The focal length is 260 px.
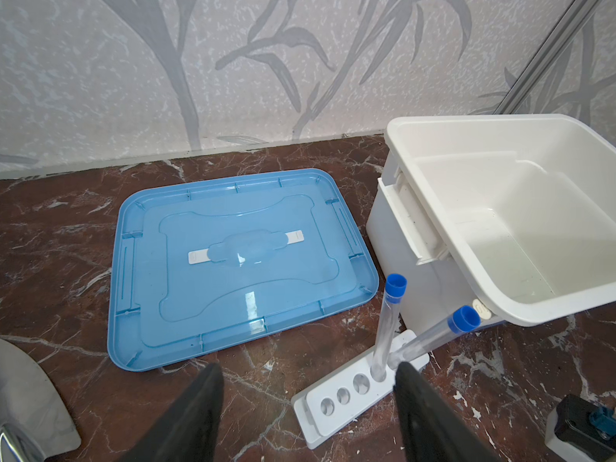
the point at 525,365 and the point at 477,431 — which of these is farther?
the point at 525,365

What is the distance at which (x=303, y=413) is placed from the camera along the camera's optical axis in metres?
0.270

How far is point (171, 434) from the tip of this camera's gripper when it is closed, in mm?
45

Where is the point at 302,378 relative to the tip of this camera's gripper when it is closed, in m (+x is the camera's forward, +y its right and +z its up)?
(0.209, -0.006, -0.110)

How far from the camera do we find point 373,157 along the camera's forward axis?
0.543 meters

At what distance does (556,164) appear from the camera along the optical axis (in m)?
0.400

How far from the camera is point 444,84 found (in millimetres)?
605

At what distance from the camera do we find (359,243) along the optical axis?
406 millimetres

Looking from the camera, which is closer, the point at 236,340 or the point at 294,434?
the point at 294,434

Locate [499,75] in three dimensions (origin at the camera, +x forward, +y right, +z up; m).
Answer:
(0.645, 0.481, 0.365)

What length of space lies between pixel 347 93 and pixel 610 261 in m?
0.486

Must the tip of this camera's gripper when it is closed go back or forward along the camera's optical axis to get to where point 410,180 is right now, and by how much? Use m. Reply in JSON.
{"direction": "forward", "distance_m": 0.168}

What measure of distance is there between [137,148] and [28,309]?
28.1cm

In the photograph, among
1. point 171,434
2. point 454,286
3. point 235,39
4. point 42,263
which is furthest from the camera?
point 235,39

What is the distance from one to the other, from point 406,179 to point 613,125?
25.13 inches

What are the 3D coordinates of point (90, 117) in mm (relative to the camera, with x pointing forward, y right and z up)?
(409, -343, 167)

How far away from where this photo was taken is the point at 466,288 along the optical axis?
224 mm

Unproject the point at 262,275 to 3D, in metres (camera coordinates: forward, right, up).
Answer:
(0.360, -0.063, -0.057)

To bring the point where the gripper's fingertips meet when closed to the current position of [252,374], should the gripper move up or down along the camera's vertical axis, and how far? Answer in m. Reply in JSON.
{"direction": "down", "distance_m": 0.103}

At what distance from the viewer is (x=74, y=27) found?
0.329 m

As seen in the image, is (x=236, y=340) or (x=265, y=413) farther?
(x=236, y=340)

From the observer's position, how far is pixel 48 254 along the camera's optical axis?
1.122ft

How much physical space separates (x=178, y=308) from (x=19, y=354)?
0.157 meters

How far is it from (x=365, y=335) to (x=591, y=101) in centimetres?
72.2

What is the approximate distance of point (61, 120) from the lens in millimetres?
399

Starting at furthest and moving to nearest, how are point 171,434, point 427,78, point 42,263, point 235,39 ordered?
1. point 427,78
2. point 235,39
3. point 42,263
4. point 171,434

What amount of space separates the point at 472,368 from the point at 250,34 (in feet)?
1.794
